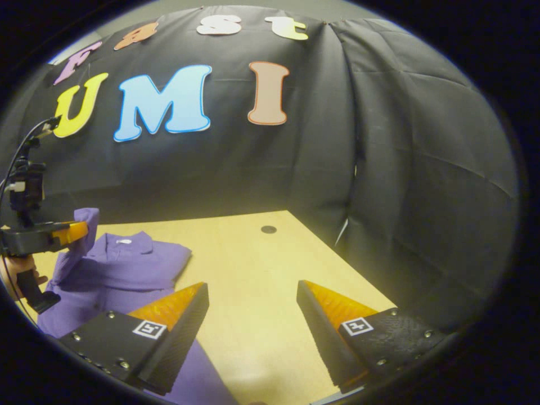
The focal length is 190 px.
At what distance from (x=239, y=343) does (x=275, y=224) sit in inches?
18.27

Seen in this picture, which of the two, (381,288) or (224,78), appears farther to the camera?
(381,288)

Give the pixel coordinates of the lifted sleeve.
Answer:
(79,242)

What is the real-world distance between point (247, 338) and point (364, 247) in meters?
0.602

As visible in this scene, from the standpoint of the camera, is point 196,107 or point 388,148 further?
point 388,148

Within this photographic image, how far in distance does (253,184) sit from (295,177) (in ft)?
0.560

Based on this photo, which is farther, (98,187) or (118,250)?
(98,187)

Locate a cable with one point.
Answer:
(8, 174)

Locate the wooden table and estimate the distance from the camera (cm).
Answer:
(250, 264), 41.1 cm

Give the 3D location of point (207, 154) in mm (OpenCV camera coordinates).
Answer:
(-199, -178, 539)

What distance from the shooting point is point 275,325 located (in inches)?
9.64

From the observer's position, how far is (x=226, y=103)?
0.488 m

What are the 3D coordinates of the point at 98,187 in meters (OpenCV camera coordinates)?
(-0.603, -0.070, 0.419)

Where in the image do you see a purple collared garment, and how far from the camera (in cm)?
(126, 270), 30.0 cm

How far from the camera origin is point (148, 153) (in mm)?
459

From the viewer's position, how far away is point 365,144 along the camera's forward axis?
23.17 inches

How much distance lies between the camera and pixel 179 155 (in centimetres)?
50.3

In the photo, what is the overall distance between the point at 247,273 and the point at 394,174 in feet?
1.919

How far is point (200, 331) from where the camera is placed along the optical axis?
21.3cm

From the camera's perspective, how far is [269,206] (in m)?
0.717

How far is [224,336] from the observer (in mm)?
212
